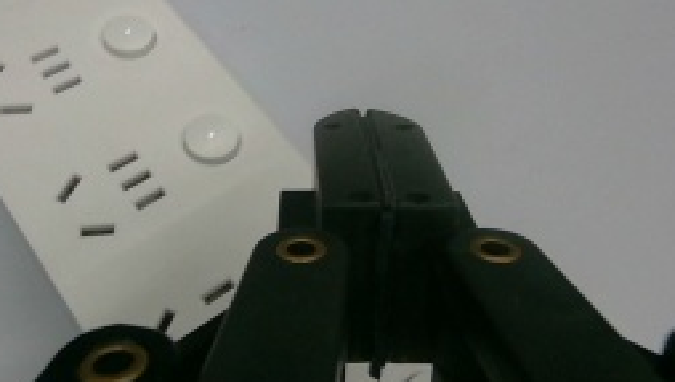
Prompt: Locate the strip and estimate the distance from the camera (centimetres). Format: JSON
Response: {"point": [78, 120], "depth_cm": 15}

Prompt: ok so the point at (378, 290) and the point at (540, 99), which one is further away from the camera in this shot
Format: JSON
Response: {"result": "point at (540, 99)"}

